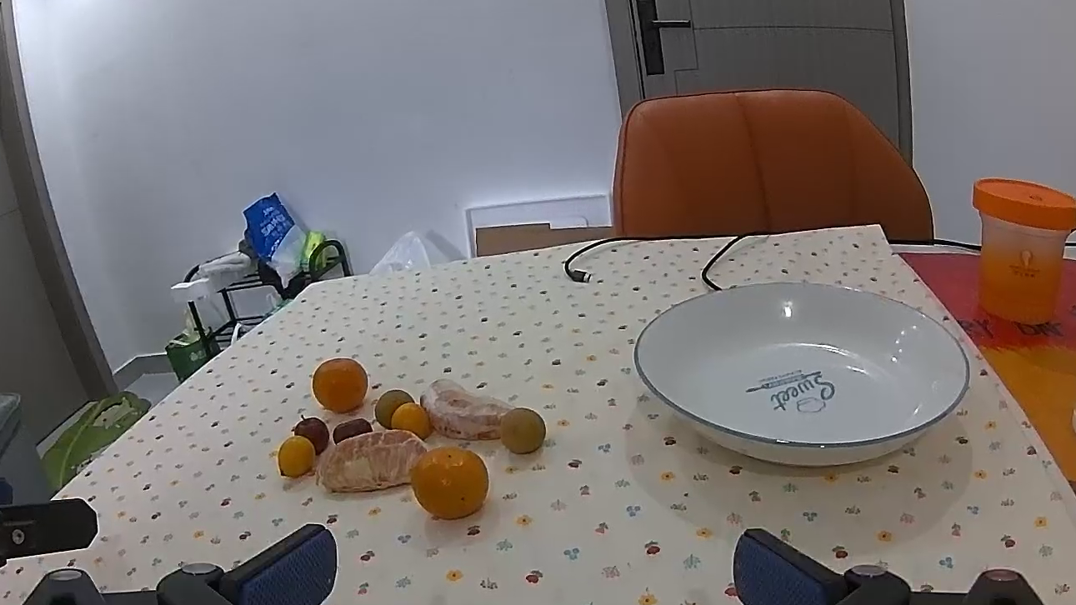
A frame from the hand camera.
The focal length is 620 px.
Question: In a top-to-bottom list of what's in the photo, would the bigger orange near (452, 481) be placed ahead of the orange-lidded cup?
(A) yes
(B) no
Answer: B

Question: Numbering the items starting from the image's left edge, which gets number 1, the orange-lidded cup or the bigger orange near (452, 481)?
(A) the orange-lidded cup
(B) the bigger orange
Answer: B

Question: To slide the orange-lidded cup to the horizontal centre of the photo, which way should it move, left or right?
(A) right
(B) left
Answer: B

